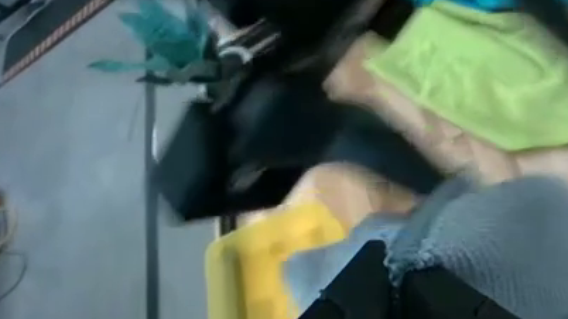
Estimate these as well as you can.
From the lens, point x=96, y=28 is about 334.4 cm away.
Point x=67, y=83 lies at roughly 328.7 cm from the camera.
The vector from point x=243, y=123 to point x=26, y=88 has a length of 394.2 cm.
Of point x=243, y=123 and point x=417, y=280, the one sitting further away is point x=243, y=123.
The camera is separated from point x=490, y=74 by 54.0 cm.
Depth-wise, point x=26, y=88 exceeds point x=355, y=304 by 353.2 cm.
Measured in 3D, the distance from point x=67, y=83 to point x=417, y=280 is 355.7 cm.
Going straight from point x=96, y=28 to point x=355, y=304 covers 362.4 cm.
